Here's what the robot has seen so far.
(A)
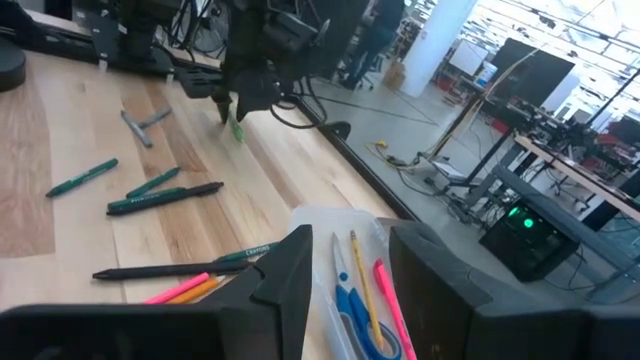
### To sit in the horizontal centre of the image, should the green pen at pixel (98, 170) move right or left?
right

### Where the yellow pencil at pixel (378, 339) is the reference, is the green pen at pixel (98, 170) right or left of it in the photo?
left

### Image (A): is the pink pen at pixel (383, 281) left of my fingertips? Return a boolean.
False

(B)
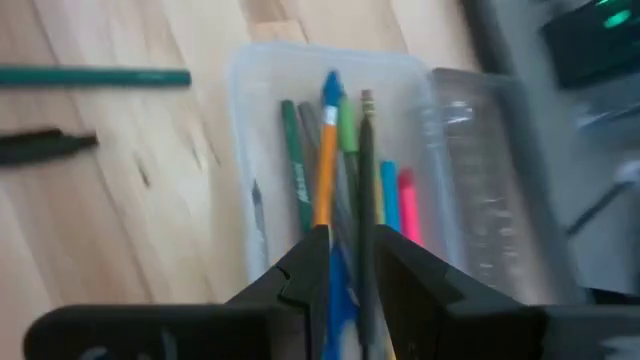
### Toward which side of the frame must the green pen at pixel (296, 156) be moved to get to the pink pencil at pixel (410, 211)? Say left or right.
right

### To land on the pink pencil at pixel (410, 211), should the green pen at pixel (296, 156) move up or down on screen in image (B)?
down

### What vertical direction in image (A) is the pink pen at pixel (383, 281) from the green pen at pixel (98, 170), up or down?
down

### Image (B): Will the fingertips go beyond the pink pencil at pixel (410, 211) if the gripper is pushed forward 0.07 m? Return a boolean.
False

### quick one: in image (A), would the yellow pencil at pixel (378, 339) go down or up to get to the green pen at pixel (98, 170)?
up

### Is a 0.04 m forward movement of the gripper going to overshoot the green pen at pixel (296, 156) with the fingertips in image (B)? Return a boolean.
False

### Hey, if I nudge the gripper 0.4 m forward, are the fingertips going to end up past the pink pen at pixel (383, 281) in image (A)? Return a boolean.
True

